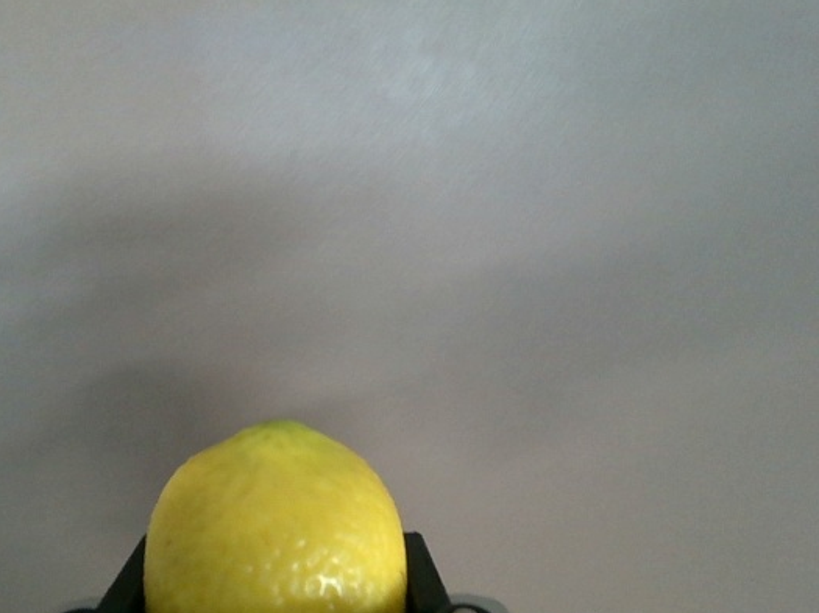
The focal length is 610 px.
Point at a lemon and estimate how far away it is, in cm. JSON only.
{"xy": [276, 560], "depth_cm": 12.0}
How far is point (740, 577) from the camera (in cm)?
30.5
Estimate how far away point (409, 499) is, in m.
0.279
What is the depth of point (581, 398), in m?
0.269
